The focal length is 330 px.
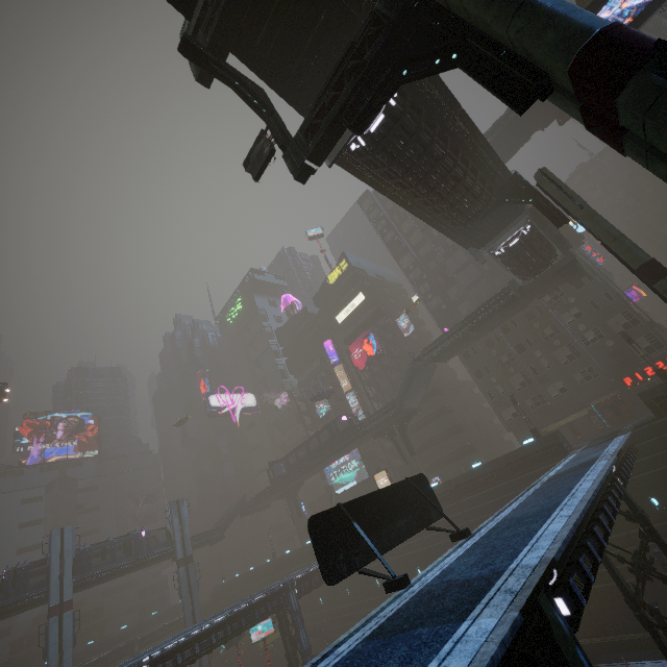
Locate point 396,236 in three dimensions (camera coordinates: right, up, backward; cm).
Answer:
(1046, 1617, -5534)

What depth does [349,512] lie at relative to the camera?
40.6 feet

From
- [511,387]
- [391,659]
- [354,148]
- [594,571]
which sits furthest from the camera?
[511,387]

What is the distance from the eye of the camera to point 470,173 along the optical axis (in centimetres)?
1966

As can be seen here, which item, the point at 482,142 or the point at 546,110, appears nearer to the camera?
the point at 482,142

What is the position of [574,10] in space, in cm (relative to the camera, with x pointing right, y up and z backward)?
(420, 561, -580)

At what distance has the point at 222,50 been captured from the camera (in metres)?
13.3

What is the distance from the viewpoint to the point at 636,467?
1001 inches

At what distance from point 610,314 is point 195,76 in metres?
43.1

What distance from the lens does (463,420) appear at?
49.8 m

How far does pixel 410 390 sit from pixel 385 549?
30087mm

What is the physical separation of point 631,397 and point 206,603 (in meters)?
81.3

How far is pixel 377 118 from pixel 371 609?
5031 centimetres

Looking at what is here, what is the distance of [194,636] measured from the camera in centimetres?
2592

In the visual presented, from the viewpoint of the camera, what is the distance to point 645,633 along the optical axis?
2422 cm

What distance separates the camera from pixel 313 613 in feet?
156

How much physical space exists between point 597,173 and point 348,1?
9219 cm

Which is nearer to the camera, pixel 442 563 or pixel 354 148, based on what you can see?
pixel 442 563

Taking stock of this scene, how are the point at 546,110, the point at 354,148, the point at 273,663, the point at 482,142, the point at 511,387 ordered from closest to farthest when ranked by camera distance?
the point at 354,148
the point at 482,142
the point at 546,110
the point at 511,387
the point at 273,663

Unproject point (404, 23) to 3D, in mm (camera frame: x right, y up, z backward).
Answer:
(1982, 8607, -9258)

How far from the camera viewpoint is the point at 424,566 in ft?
120

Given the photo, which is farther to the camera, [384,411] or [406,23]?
[384,411]

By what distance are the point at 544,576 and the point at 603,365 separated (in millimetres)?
37603
